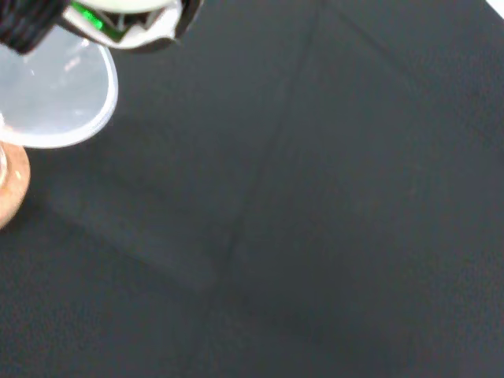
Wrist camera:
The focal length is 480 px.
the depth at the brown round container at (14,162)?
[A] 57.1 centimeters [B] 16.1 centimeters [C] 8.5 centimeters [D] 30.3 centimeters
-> [D]
